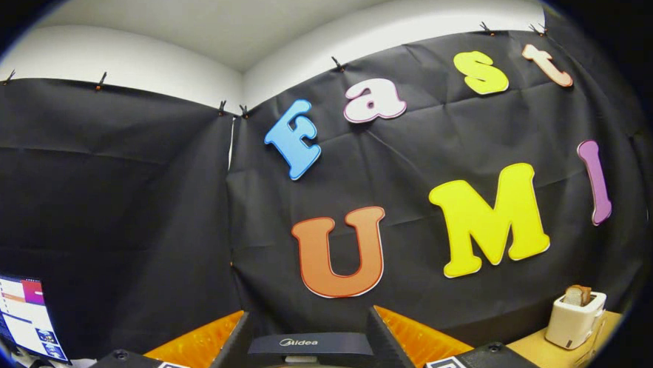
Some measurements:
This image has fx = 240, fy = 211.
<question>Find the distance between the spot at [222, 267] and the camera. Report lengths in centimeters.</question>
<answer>74.5 cm</answer>
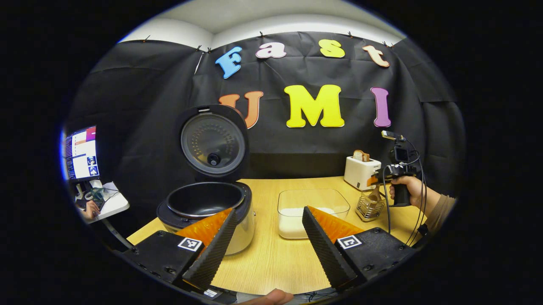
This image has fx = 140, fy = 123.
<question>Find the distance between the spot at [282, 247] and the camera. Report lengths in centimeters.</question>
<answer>25.4 cm</answer>
